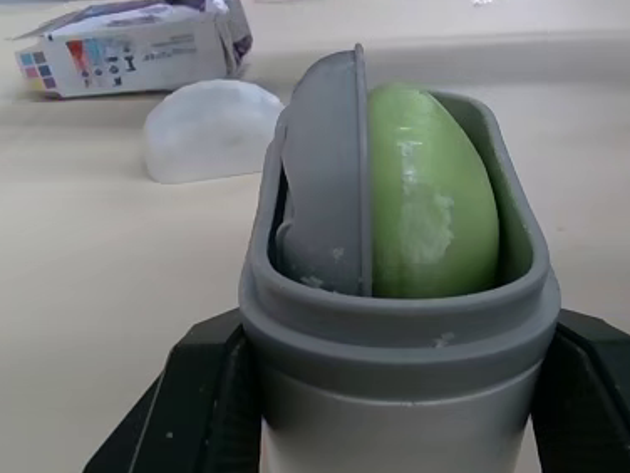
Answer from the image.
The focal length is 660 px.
Operator: What's the spatial distance between the spot at <216, 411> and the soap located at <434, 198>? Roughly is fine.
Robot: 4 cm
Operator: What distance separates the grey inner tray located at <325, 181> from the camera? Roughly is fine.
Robot: 9 cm
Operator: I'd like to know how much farther the spot at <64, 136> is than the spot at <448, 336> from where the camera is. Roughly is fine.
Robot: 26 cm
